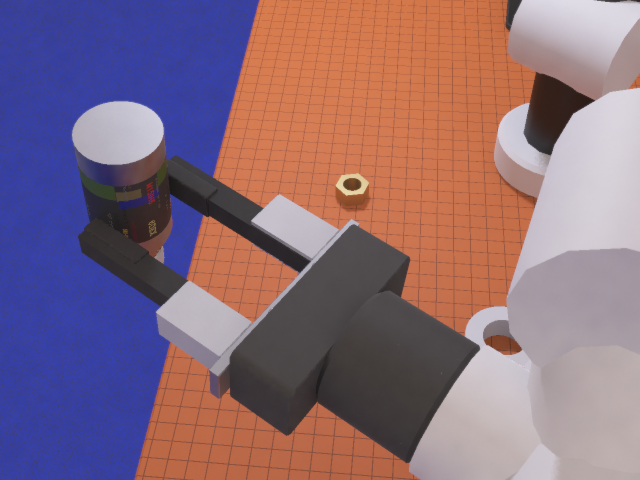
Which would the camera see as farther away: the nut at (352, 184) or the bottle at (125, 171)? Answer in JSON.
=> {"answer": "nut"}
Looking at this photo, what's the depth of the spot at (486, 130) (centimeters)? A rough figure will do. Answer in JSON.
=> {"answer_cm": 83}
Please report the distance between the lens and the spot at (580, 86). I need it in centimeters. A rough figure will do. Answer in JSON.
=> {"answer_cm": 68}
